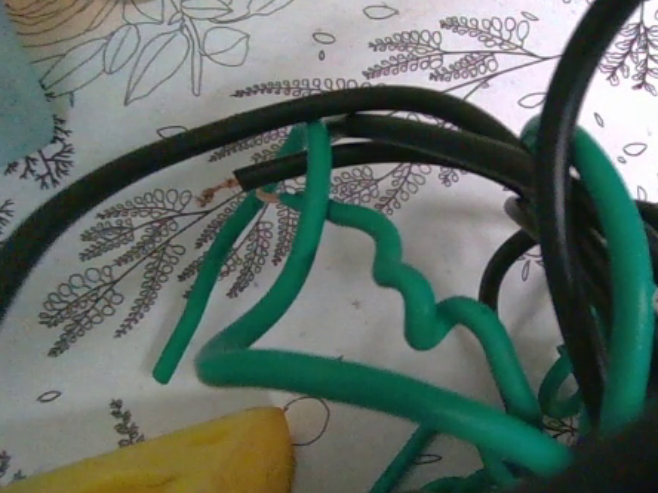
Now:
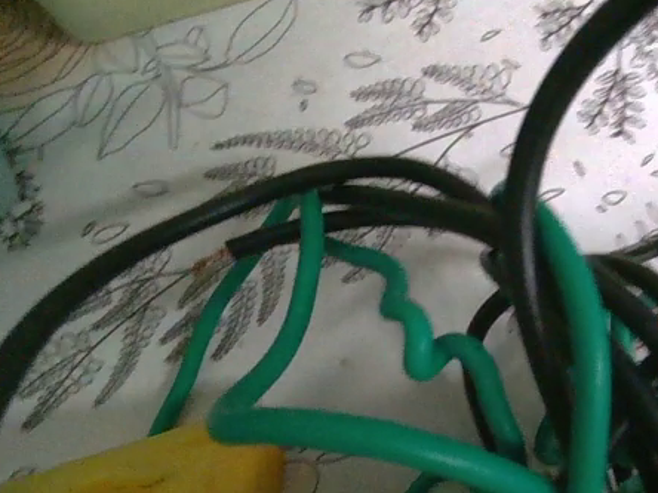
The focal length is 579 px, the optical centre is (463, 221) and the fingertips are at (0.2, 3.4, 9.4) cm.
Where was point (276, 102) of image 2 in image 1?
[295, 52]
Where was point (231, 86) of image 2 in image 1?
[253, 37]
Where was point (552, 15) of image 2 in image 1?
out of view
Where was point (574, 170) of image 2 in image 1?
[595, 121]
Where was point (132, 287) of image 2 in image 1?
[154, 226]
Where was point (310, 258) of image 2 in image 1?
[316, 193]
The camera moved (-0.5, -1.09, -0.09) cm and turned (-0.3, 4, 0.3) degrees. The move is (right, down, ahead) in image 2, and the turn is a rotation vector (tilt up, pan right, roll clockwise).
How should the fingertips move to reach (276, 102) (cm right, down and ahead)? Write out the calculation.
In image 1: (295, 52)
Lens distortion: small
Without the rotation = (295, 52) rotated by (0.3, -4, -0.3) degrees = (249, 46)
Disparity in y = 46 - 102 = -56 px
Pixels from centre = 46 - 221 = -175 px
Depth = (focal length * move down - pixels from centre * move ahead) / disparity = (579 * (-1.09) - (-175) * (-0.09)) / (-56) = (-631.11 - 15.75) / (-56) = -646.86 / (-56) = 11.6 cm
Right of the camera = (x - centre x) * depth / focal length = (276 - 463) * 11.6 / 579 = -3.7 cm
Down from the camera = (y - centre y) * depth / focal length = (102 - 221) * 11.6 / 579 = -2.4 cm
From the fingertips = (right, down, depth) - fingertips = (-3.7, -2.4, 11.6) - (0.2, 3.4, 9.4) = (-3.9, -5.8, 2.2) cm
Between the fingers? no
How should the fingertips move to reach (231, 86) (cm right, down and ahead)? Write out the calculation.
In image 1: (253, 37)
Lens distortion: small
Without the rotation = (253, 37) rotated by (0.3, -4, -0.3) degrees = (205, 30)
Disparity in y = 30 - 86 = -56 px
Pixels from centre = 30 - 221 = -191 px
Depth = (focal length * move down - pixels from centre * move ahead) / disparity = (579 * (-1.09) - (-191) * (-0.09)) / (-56) = (-631.11 - 17.19) / (-56) = -648.3 / (-56) = 11.6 cm
Right of the camera = (x - centre x) * depth / focal length = (231 - 463) * 11.6 / 579 = -4.6 cm
Down from the camera = (y - centre y) * depth / focal length = (86 - 221) * 11.6 / 579 = -2.7 cm
From the fingertips = (right, down, depth) - fingertips = (-4.6, -2.7, 11.6) - (0.2, 3.4, 9.4) = (-4.8, -6.1, 2.2) cm
Between the fingers? no
